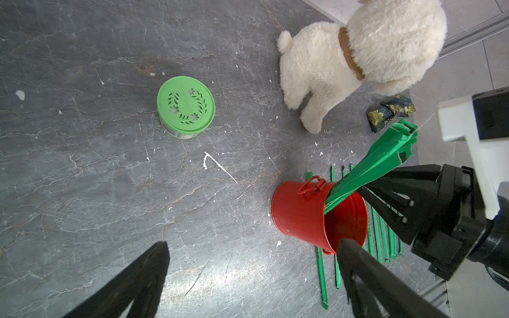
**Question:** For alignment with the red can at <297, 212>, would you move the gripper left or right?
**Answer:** Right

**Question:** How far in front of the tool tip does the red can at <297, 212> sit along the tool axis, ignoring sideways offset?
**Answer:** 12.8cm

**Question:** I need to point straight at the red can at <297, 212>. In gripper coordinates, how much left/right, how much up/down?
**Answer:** 6.2cm right / 9.8cm down

